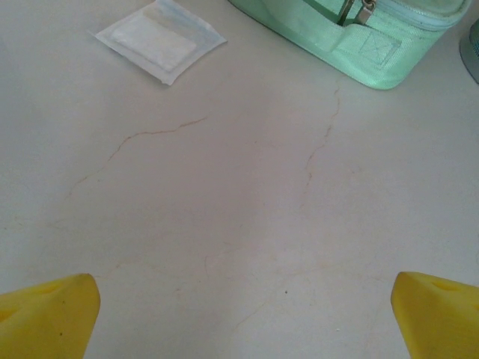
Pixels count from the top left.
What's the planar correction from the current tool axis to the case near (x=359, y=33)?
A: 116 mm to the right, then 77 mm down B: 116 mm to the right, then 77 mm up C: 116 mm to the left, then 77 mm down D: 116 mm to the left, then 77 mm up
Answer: B
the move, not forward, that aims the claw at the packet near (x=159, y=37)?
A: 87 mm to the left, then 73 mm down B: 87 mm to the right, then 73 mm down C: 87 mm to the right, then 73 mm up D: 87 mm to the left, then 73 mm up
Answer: D
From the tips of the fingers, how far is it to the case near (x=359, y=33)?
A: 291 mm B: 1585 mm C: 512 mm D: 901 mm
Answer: A
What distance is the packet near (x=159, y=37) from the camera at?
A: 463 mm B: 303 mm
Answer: B
